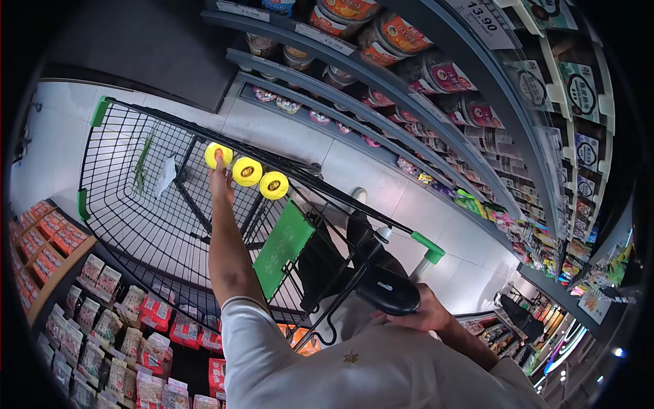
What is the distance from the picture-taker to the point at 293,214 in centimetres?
57.7

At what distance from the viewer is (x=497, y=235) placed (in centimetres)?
192.7

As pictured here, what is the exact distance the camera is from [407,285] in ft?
0.949

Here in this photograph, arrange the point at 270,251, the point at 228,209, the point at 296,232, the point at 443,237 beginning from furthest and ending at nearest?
1. the point at 443,237
2. the point at 270,251
3. the point at 296,232
4. the point at 228,209

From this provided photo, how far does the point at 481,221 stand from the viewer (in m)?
1.712

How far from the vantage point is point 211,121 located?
2.946 ft

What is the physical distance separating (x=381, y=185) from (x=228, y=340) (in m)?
1.292

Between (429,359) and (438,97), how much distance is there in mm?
447

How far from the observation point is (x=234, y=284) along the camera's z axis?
0.306 metres

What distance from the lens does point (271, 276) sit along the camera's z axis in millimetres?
562

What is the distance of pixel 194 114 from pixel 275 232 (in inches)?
32.64

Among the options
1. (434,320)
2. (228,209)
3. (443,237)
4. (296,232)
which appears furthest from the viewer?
(443,237)

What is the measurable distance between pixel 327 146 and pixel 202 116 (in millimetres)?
727

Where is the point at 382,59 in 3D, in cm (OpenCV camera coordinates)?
(8.4, -24.2, 25.7)

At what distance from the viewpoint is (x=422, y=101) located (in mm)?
324

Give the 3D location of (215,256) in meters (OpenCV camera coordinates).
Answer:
(-0.214, 0.083, 0.346)

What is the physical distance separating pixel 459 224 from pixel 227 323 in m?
1.949

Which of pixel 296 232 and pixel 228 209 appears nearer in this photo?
pixel 228 209

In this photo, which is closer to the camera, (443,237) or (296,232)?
(296,232)

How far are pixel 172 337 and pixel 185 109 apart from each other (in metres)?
1.292

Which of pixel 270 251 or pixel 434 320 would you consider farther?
pixel 270 251

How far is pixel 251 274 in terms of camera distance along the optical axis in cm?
34.9

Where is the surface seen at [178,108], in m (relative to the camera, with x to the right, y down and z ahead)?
(-0.826, -0.567, 0.814)
